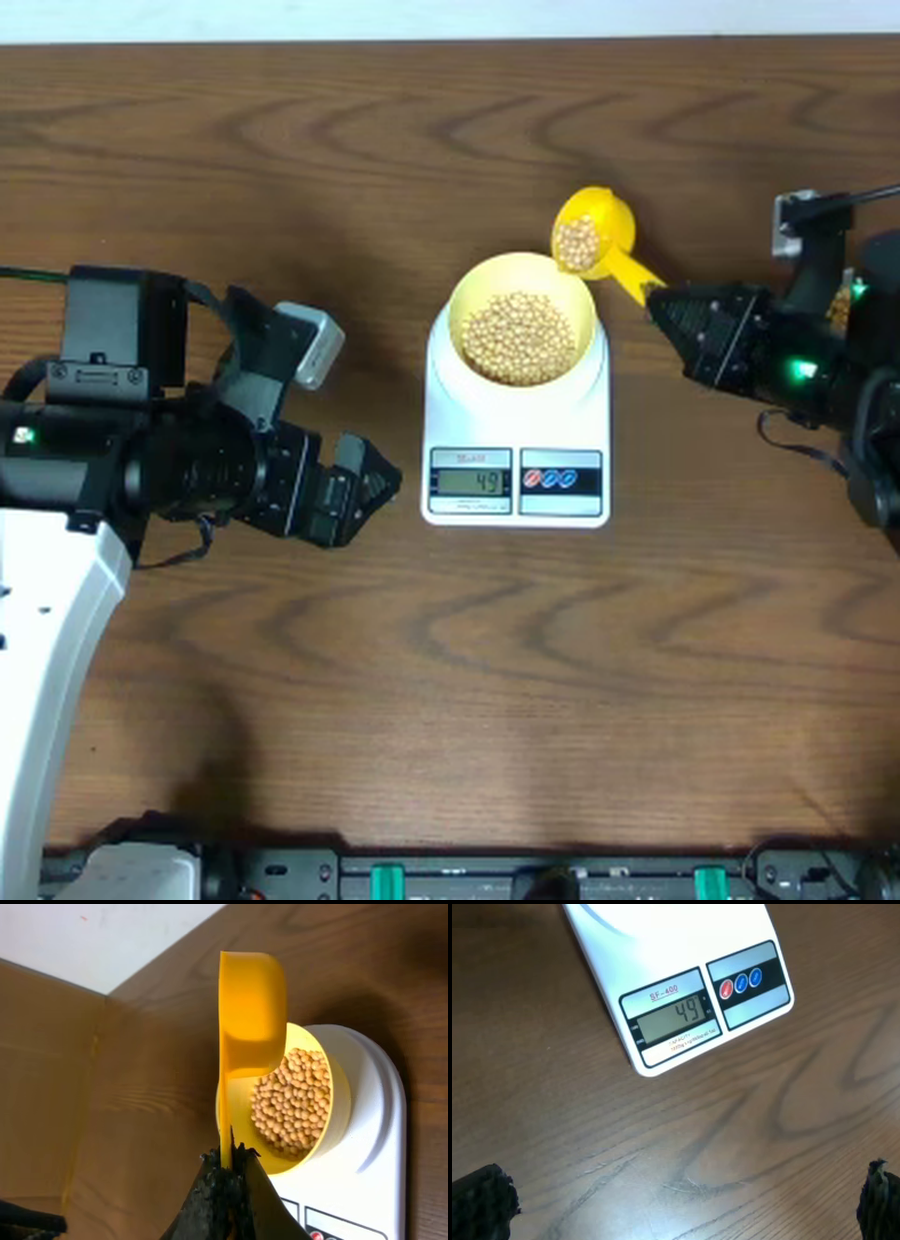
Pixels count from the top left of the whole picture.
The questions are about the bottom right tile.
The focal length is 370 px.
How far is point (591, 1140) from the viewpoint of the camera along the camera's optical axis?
0.268m

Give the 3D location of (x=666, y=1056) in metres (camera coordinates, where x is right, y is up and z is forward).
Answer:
(-0.007, 0.011, 0.272)

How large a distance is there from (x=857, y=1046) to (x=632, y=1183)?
0.249 m

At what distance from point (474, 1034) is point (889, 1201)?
0.246 m

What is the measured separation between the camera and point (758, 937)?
0.295 m

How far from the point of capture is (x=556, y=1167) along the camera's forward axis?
0.260m

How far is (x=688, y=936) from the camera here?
0.891 ft

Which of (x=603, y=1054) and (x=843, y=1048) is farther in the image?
(x=843, y=1048)

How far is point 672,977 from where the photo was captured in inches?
10.56

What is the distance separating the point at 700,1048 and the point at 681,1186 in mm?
108

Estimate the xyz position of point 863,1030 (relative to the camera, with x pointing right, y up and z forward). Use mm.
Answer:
(185, 41, 359)

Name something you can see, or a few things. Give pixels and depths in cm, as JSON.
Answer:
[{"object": "scale", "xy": [677, 1015], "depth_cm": 27.2}]

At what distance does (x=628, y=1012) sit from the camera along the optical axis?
0.258 m

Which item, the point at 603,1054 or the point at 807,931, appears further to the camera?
the point at 807,931

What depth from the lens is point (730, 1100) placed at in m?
0.307

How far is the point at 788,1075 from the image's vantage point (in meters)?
0.327

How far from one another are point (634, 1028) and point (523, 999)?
0.252ft

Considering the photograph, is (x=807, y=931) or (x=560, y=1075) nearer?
(x=560, y=1075)
